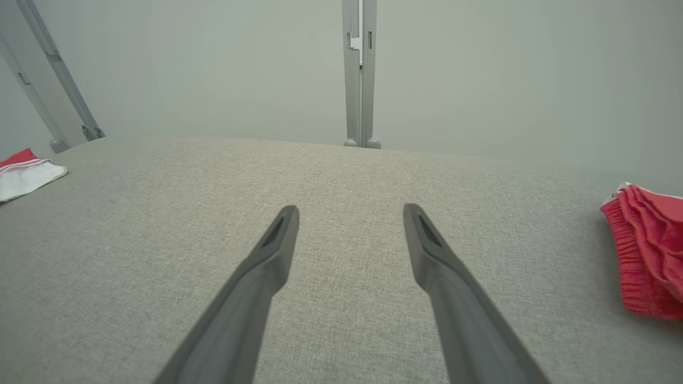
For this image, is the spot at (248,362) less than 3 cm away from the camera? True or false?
False

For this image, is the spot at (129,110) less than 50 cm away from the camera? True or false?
False

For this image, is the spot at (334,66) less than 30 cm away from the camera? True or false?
False

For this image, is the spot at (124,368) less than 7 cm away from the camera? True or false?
False

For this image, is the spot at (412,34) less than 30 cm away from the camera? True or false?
False

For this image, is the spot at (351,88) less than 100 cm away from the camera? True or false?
True

